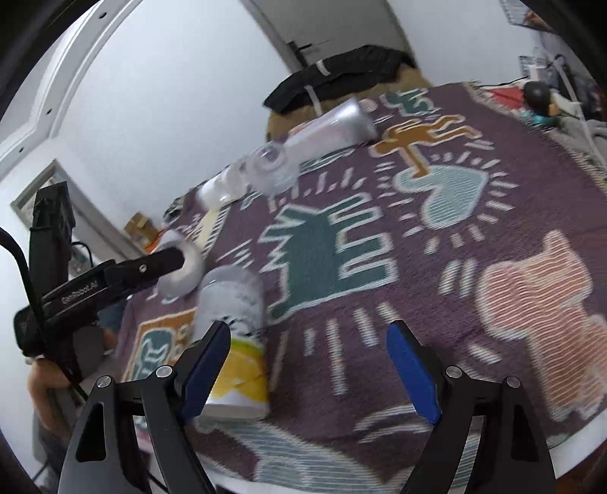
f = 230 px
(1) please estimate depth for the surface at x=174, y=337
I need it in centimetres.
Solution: 27.5 cm
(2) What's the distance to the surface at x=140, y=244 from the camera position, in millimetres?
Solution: 2292 mm
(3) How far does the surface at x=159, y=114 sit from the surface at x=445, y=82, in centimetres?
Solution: 214.7 cm
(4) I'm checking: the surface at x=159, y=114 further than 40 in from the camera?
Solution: yes
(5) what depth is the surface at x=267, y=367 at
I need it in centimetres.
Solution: 18.7 cm
